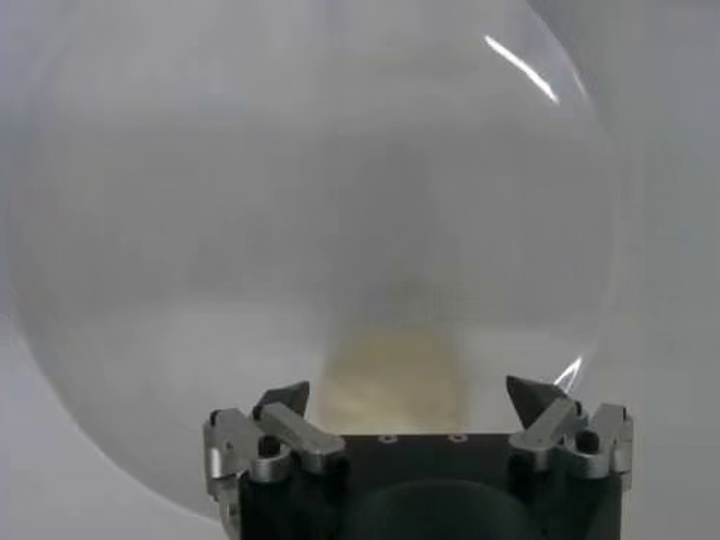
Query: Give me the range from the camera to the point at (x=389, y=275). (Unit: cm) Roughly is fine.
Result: 27 cm
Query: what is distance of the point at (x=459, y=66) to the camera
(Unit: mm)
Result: 269 mm
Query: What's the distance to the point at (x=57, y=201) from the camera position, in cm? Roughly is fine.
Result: 24 cm
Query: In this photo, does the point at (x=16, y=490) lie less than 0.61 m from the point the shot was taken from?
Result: Yes
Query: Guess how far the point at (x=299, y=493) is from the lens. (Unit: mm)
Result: 137 mm
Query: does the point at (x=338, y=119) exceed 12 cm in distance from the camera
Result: Yes
